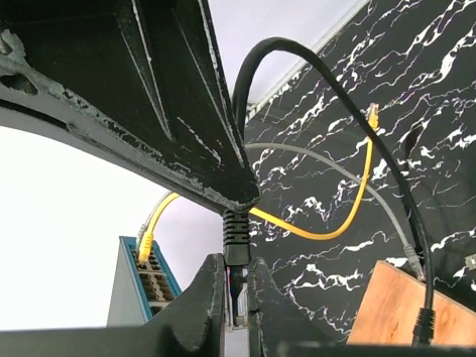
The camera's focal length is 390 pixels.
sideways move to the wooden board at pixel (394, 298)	Right: 0.181 m.
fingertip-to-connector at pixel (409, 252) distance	0.366 m.
